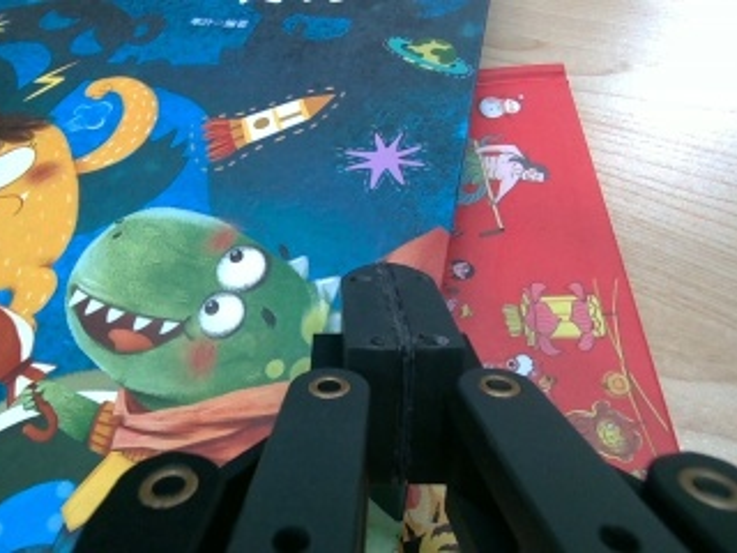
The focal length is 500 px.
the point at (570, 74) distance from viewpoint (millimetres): 193
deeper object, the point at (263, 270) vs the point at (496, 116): point at (496, 116)
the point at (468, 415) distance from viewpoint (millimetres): 67
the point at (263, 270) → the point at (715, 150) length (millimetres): 152
